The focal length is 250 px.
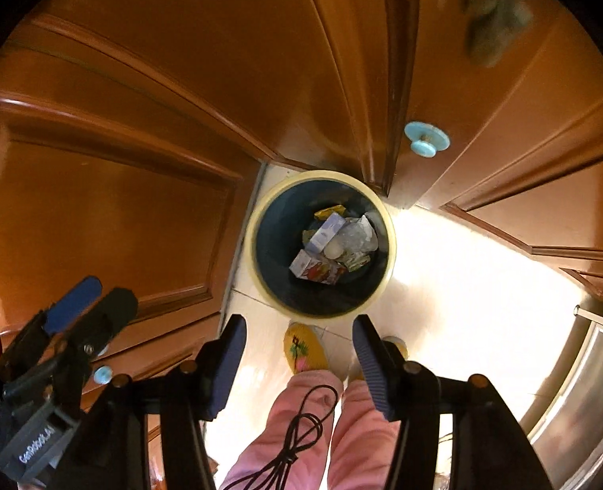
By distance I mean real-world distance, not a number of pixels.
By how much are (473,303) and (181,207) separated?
2.196 ft

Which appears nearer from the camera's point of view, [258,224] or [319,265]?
[258,224]

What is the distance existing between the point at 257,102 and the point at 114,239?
0.26 meters

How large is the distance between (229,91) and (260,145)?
0.22 m

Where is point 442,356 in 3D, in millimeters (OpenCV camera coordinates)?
(363, 280, 499)

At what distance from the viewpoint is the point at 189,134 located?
1.105 feet

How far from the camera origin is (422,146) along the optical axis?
0.15 meters

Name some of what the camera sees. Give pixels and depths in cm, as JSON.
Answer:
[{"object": "carton", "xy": [325, 229], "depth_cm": 52.0}, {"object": "bin", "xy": [390, 241], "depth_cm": 33.3}]

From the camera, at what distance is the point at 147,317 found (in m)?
0.36

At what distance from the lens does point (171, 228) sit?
37.8 centimetres

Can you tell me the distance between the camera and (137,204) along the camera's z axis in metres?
0.29

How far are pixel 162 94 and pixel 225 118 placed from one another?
3.92 inches

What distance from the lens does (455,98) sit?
93 mm

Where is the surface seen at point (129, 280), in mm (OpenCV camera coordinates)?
(-269, 53, 311)

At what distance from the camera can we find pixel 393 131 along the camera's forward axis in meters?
0.18

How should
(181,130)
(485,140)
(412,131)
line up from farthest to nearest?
1. (181,130)
2. (412,131)
3. (485,140)

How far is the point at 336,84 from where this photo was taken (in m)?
0.14
